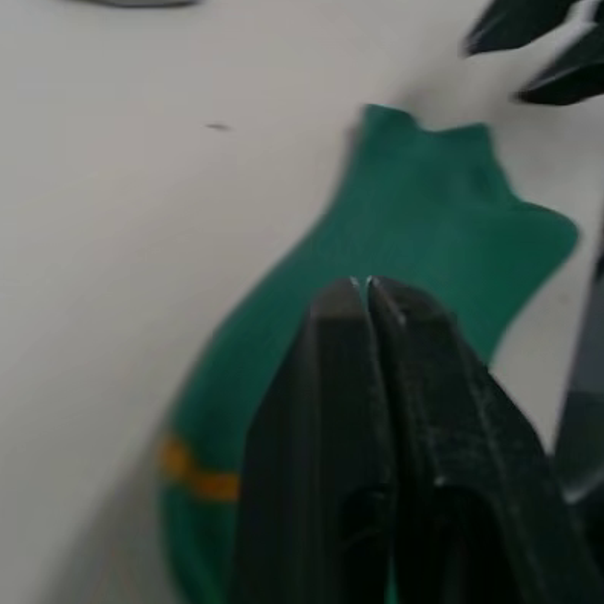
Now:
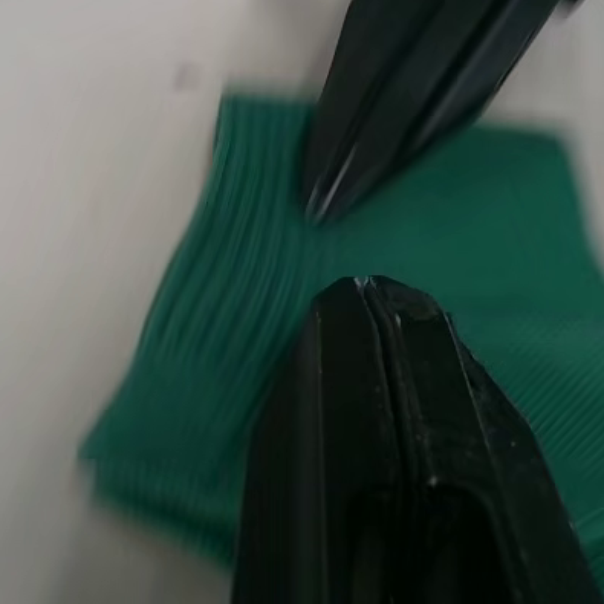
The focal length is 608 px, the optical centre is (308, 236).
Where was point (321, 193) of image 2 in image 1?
moved
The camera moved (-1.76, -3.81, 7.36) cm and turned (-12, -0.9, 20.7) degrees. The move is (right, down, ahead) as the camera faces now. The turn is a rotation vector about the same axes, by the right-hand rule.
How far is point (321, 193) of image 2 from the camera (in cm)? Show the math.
Same point in image 1: it moved, so can't triangulate
Estimated depth ~ 11.1 cm
